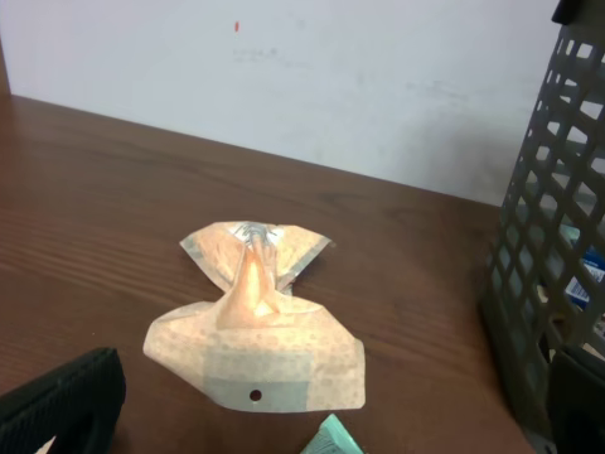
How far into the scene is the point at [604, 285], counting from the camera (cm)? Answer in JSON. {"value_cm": 20.2}
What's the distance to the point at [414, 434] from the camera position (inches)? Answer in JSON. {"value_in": 10.6}
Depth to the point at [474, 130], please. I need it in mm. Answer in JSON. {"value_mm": 553}
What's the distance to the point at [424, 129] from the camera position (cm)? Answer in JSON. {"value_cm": 56.4}
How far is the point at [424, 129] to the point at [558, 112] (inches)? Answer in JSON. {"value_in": 11.7}
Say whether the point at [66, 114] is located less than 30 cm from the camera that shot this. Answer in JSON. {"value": false}
